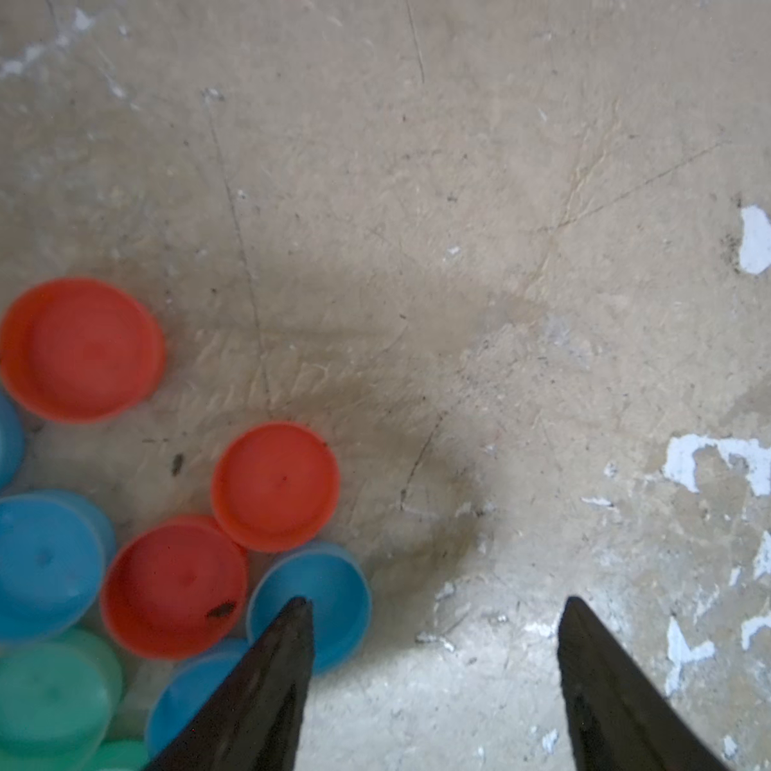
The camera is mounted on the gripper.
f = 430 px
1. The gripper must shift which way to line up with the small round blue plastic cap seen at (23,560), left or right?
left
